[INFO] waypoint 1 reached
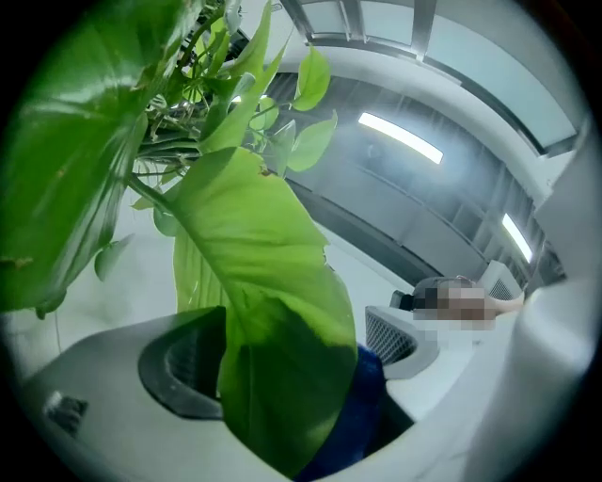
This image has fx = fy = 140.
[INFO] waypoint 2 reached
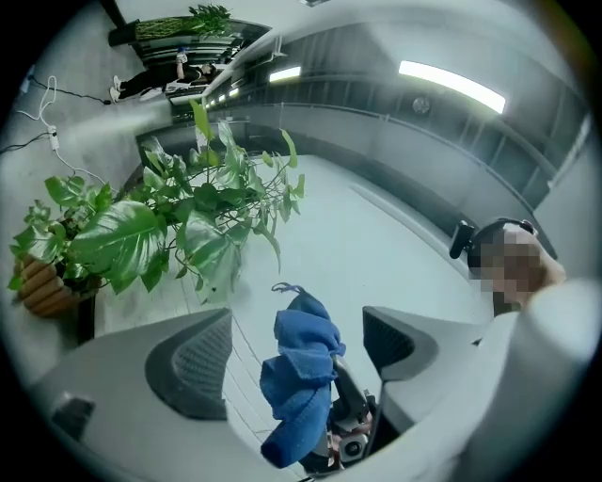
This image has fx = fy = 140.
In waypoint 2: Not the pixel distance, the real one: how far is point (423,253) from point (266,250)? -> 4 ft
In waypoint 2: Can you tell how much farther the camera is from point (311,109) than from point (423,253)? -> 3 ft
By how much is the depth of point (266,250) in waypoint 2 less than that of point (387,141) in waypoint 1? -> 2 ft
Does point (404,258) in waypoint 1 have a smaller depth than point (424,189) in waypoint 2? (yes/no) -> No
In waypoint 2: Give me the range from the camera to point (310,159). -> 8 ft
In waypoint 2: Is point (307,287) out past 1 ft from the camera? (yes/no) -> Yes
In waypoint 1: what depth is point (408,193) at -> 5 ft
